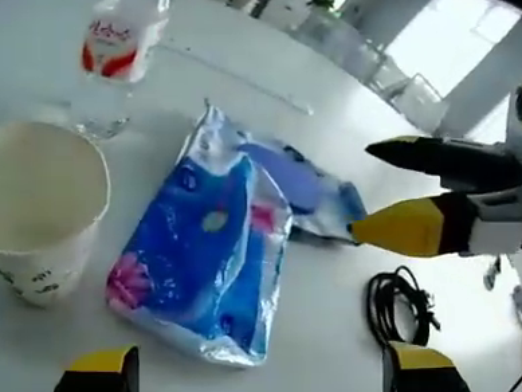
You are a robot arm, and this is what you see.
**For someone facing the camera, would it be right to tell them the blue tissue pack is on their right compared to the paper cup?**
no

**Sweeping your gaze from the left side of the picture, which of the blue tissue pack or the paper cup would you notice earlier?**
the paper cup

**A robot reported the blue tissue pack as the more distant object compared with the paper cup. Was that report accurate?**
yes

